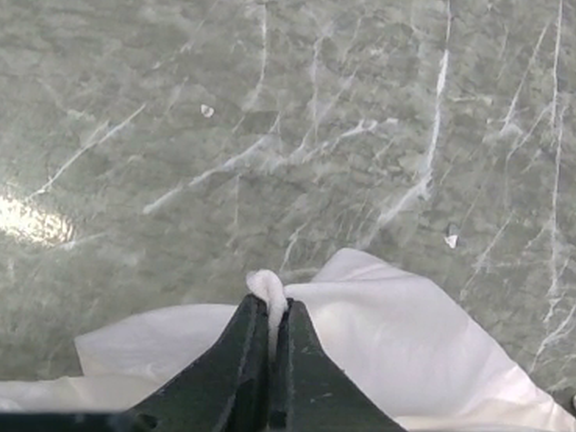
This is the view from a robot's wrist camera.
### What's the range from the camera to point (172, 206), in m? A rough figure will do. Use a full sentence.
The distance from the camera to point (172, 206) is 0.33 m.

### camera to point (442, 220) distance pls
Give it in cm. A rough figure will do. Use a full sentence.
Measured from the camera, point (442, 220) is 39 cm away.

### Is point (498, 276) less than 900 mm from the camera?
Yes.

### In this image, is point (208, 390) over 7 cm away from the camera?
Yes.

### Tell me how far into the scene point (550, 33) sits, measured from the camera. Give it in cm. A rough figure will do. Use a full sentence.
Measured from the camera, point (550, 33) is 45 cm away.

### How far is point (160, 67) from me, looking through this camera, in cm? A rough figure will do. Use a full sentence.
From the viewpoint of this photo, point (160, 67) is 33 cm away.

